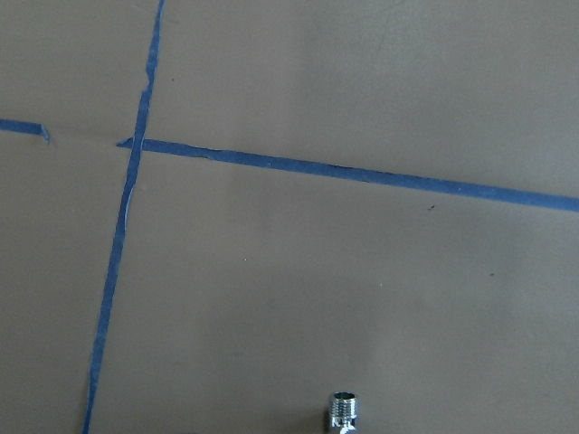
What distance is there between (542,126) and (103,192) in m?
0.352

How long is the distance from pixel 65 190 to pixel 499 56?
0.369 m

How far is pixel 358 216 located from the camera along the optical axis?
0.325 metres

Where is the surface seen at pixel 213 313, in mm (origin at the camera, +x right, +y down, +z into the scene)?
(-61, 78, 335)

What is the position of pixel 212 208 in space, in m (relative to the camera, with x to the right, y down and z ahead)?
(-0.064, -0.006, 0.341)

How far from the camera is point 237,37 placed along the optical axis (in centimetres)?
34.7

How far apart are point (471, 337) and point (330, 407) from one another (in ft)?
0.381

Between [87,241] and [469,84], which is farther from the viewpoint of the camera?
[87,241]

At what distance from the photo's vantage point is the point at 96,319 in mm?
348

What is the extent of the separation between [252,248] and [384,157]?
0.126m

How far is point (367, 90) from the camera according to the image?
12.99 inches

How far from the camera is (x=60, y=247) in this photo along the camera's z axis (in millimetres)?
356

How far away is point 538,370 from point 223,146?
0.292m

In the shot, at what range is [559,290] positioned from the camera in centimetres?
30.3

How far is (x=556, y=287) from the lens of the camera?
0.304 m

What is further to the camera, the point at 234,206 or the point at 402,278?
the point at 234,206

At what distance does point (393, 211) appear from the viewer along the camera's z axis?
12.67 inches

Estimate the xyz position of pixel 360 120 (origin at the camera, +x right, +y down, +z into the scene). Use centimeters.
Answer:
(5.5, -7.5, 32.9)

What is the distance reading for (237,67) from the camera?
0.345 meters

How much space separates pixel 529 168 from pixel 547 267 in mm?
74

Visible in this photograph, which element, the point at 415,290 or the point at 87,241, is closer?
the point at 415,290
